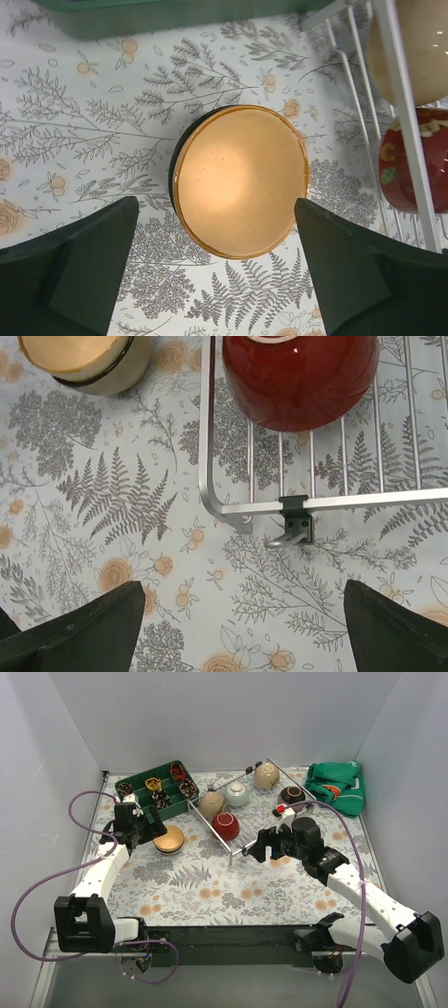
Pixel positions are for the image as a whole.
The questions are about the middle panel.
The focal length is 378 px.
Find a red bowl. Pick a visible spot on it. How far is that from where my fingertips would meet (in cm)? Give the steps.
Where the fingertips would meet: at (243, 589), depth ≈ 14.9 cm
Red bowl: at (298, 355), depth ≈ 22.9 cm
Ahead = object depth - fingertip depth = 22.9 - 14.9 = 8.0 cm
Right of the fingertips ≈ 3.4 cm
Down from the fingertips ≈ -13.3 cm
Distance = sqrt(ahead^2 + right^2 + down^2) = sqrt(8.0^2 + 3.4^2 + (-13.3)^2) = 15.9 cm
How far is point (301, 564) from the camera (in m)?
0.310
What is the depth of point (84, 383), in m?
0.350
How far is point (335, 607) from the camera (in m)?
0.295
